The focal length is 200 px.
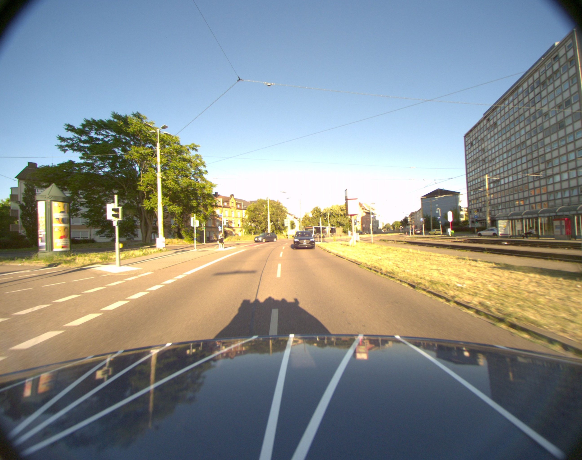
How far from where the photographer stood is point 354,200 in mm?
18454

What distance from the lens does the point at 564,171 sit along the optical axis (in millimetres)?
34423

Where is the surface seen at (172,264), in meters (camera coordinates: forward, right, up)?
(10.69, -6.28, -1.70)

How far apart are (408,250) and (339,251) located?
5714 millimetres

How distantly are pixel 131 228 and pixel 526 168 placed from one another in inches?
2914

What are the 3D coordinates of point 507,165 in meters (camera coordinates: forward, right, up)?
(47.88, 50.35, 15.64)

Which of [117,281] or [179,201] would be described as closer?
[117,281]

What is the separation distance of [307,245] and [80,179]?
2637cm

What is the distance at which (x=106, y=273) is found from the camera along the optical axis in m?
9.02

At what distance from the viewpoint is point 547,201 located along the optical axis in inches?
1489

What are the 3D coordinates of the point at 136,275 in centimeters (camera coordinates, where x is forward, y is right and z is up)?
(818, -622, -173)

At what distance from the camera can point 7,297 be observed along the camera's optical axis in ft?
19.5

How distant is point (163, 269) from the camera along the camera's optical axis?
933 centimetres

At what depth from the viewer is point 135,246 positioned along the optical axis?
29.0 meters

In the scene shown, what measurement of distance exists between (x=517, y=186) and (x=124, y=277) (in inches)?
2686

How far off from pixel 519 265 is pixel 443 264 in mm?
2793

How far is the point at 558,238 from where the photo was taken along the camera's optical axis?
1960 centimetres

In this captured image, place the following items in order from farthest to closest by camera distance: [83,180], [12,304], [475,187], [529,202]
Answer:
1. [475,187]
2. [529,202]
3. [83,180]
4. [12,304]

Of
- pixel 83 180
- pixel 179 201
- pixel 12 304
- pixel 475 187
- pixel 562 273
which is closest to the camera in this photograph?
pixel 12 304

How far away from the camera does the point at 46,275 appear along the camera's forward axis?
9271mm

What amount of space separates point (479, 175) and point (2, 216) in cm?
12374

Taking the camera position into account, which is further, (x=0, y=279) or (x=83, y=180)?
(x=83, y=180)

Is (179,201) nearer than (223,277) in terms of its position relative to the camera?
No
